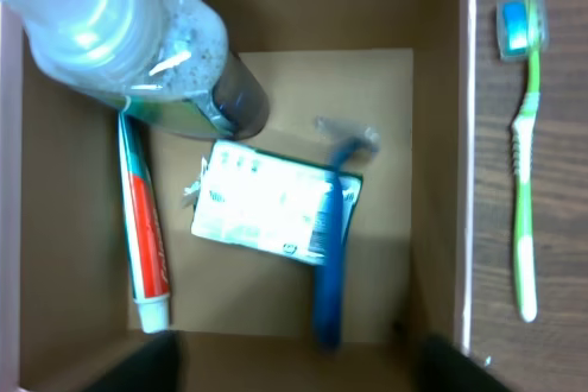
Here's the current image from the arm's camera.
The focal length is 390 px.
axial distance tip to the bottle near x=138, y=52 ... 7.0 centimeters
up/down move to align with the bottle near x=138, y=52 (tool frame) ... up 6.6 centimeters
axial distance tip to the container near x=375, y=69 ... 18.2 centimeters
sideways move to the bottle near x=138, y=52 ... left 5.3 centimeters
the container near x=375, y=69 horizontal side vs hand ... right
